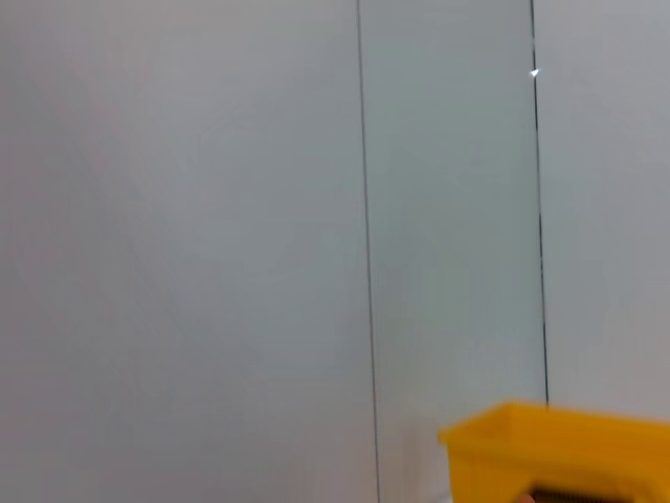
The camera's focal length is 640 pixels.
Out of pixel (x=220, y=414) and pixel (x=80, y=398), closest to the camera is pixel (x=80, y=398).
In the real scene, pixel (x=140, y=278) and pixel (x=26, y=457) are separated by 5 inches, point to point.
Pixel (x=203, y=452) sits 20 inches from the camera.
The camera depth at pixel (x=140, y=278) is 18 inches.
The distance between the lens and pixel (x=64, y=47) is 17 inches.
From the lens, pixel (x=26, y=457) is about 16 inches away.
In camera coordinates, pixel (x=71, y=439) has a depth of 17 inches.
